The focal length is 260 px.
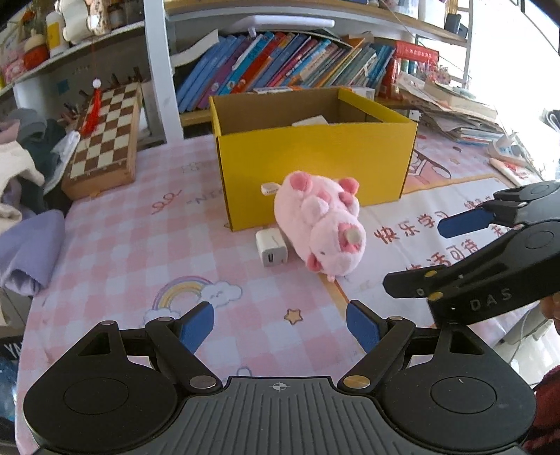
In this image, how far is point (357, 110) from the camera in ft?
1.297

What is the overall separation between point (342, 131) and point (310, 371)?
9.04 inches

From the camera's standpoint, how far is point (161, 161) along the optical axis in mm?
470

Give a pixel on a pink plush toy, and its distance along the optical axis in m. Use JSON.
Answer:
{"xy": [319, 221], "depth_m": 0.231}

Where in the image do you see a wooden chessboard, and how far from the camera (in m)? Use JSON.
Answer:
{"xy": [104, 136], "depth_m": 0.402}

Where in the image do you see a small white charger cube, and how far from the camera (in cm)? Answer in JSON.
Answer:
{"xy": [271, 247], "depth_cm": 24.9}

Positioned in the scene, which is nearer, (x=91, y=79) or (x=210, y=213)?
(x=210, y=213)

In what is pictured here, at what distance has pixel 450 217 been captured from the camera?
0.665 feet

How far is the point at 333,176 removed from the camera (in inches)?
11.49

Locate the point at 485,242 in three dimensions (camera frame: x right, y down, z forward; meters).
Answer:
(0.287, 0.017, 0.284)

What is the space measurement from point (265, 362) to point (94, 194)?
415mm

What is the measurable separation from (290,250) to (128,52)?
792 mm

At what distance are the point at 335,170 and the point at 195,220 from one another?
0.184 m

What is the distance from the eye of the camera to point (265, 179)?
27.2 cm

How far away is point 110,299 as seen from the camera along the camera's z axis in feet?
0.761

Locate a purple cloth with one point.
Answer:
(31, 252)

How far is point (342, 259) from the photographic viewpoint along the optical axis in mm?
222

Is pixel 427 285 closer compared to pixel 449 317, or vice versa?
pixel 449 317

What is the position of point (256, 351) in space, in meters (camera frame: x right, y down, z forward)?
(-0.019, 0.101, 0.196)

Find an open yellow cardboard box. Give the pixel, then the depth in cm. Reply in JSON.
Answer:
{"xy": [315, 154], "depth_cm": 26.7}

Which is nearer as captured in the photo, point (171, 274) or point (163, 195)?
point (171, 274)

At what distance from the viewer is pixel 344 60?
61.3cm
